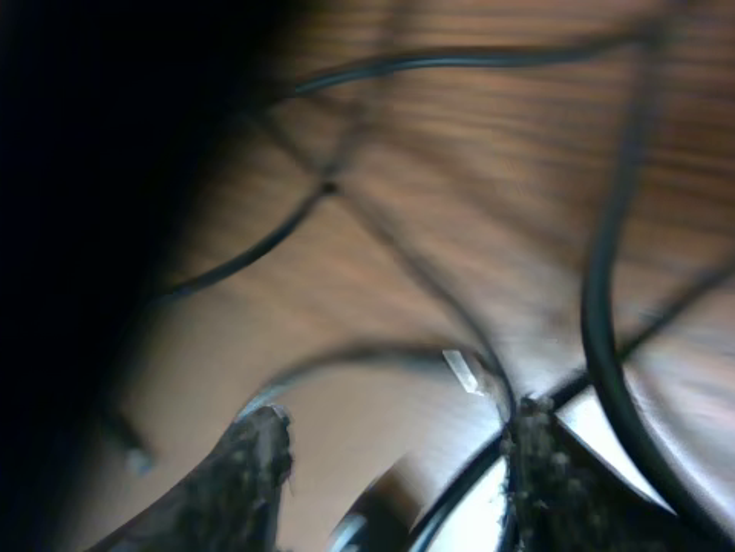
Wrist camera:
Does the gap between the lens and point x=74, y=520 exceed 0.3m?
yes
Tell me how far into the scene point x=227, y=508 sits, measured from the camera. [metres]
about 0.063m
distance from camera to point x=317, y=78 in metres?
about 0.202m
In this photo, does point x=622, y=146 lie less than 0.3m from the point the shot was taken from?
yes
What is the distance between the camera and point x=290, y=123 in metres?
about 0.214m
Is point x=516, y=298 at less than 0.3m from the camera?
yes
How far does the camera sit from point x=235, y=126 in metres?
about 0.236m
